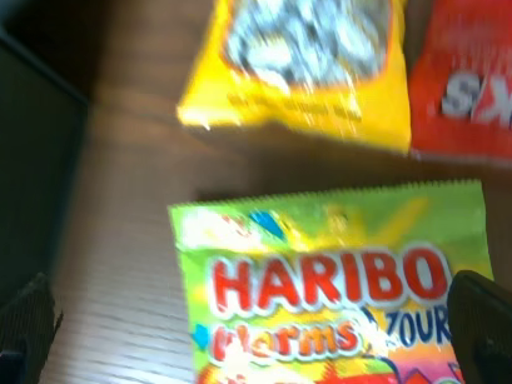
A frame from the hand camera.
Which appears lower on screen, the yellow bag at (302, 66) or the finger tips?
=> the finger tips
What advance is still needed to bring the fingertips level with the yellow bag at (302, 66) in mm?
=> 121 millimeters
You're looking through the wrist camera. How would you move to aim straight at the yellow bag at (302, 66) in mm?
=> 27 millimeters right, 30 millimeters up
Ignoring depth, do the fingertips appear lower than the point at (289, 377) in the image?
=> no
